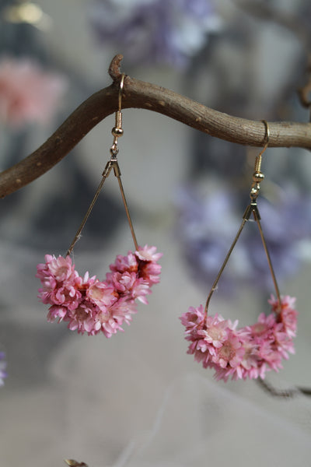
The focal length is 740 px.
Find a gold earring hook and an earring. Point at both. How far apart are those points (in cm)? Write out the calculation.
Gold earring hook: pixel (117, 121), depth ≈ 17.6 cm
Earring: pixel (92, 291), depth ≈ 17.2 cm
Gap across the image ≈ 4.1 cm
Depth gap = 17.6 − 17.2 = 0.4 cm
Total distance = √(gap across the image² + depth gap²) = √(4.1² + 0.4²) = 4.1 cm
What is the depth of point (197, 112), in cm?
17.3
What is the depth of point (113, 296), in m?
0.17
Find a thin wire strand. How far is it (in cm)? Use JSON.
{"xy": [225, 264], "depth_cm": 18.2}
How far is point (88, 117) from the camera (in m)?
0.17
